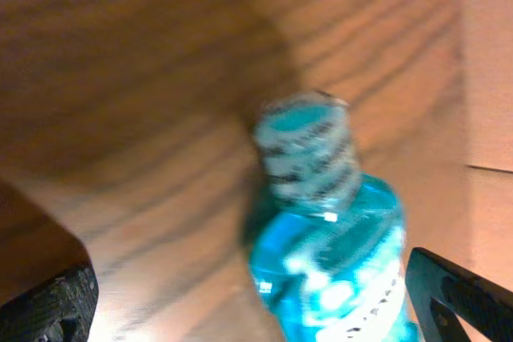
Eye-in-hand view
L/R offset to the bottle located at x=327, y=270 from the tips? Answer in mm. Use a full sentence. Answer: The side-to-side move that centers the gripper on the bottle located at x=327, y=270 is 32 millimetres to the right.
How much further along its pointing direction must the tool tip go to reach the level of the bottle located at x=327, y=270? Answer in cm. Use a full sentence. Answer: The fingertips would draw level with the bottle located at x=327, y=270 after a forward move of 1.6 centimetres.
